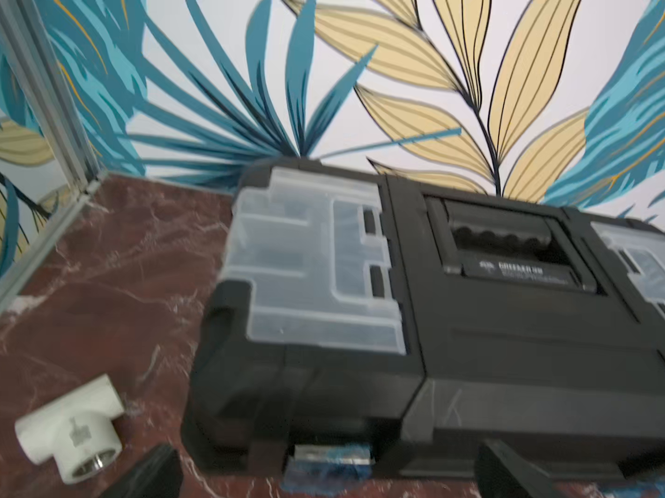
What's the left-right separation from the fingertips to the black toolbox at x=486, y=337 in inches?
For the fingers to line up with the black toolbox at x=486, y=337, the hand should shift 3.5 in to the right.
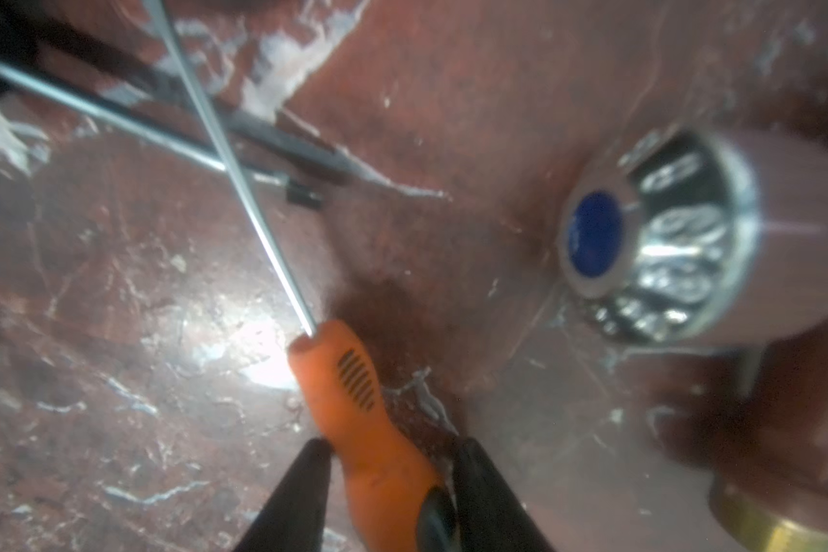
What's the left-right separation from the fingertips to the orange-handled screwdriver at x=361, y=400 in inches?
For the fingers to line up with the orange-handled screwdriver at x=361, y=400, the hand should shift 0.3 in to the left.
